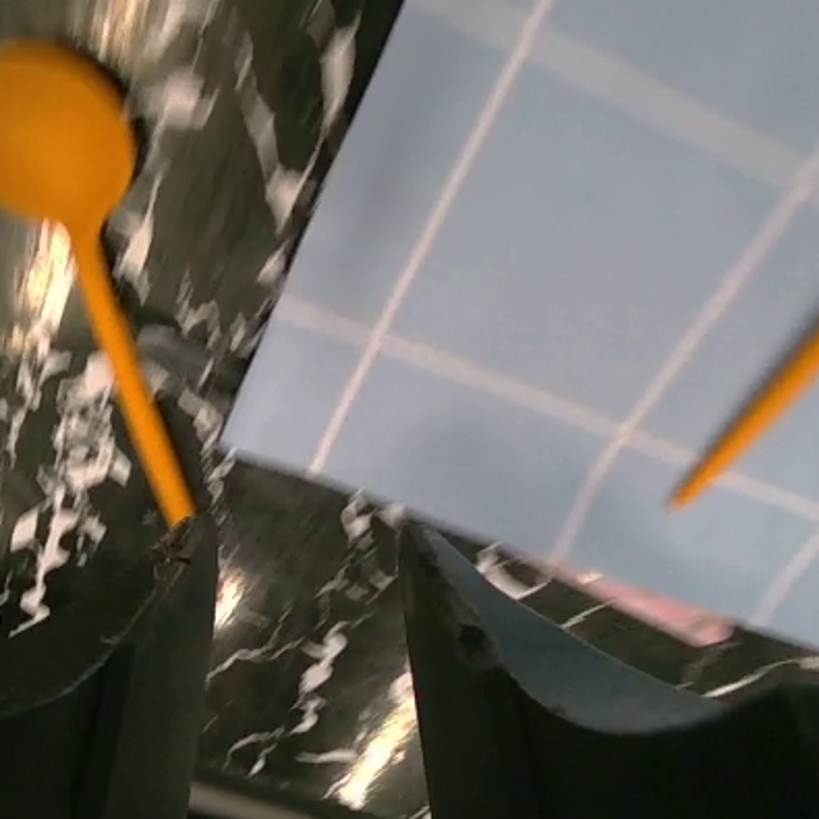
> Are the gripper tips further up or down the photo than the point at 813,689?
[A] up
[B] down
A
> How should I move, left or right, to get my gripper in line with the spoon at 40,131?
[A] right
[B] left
B
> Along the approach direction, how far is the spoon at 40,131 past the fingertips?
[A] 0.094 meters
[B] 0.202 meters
A
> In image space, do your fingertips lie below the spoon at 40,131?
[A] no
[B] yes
B
